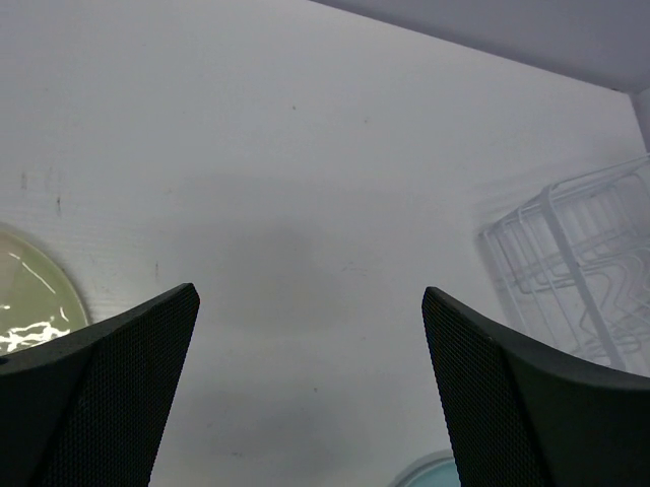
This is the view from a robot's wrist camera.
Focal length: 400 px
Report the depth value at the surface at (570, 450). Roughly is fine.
6 cm
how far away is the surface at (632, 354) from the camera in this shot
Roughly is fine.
49 cm
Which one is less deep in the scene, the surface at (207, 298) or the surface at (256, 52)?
the surface at (207, 298)
